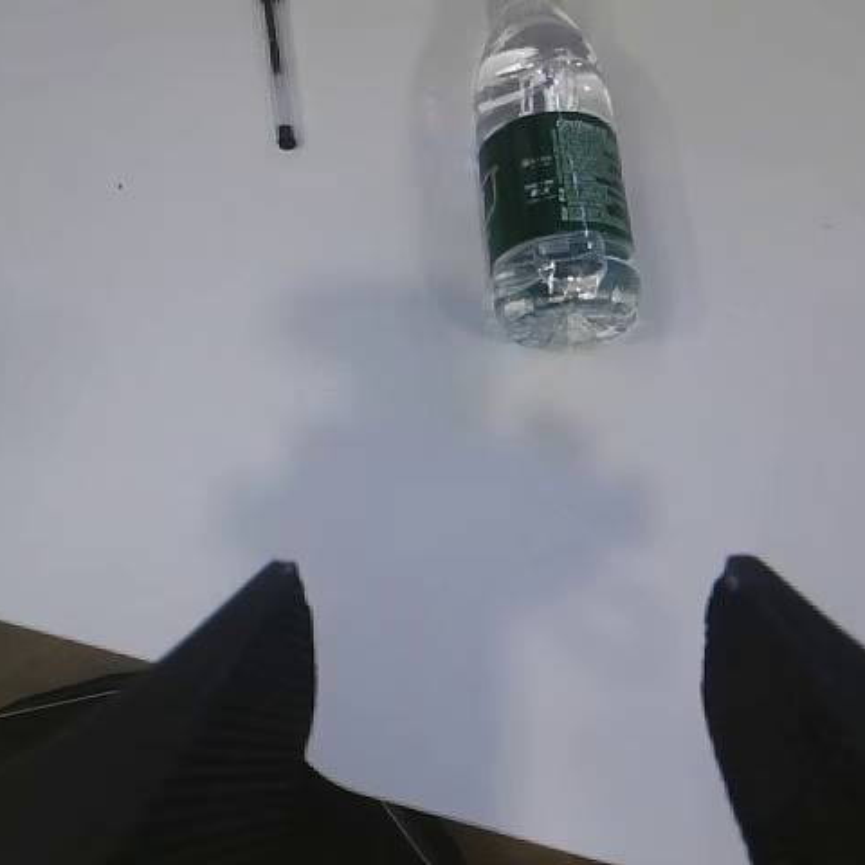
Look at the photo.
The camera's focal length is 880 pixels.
In the eye-in-hand camera, the up/down gap between the gripper's aim and the bottle near column 550, row 172 is 0.4 in up.
To grasp the bottle near column 550, row 172, the jaws have to slide right.
To be level with the bottle near column 550, row 172, the gripper must still advance 9.8 in.
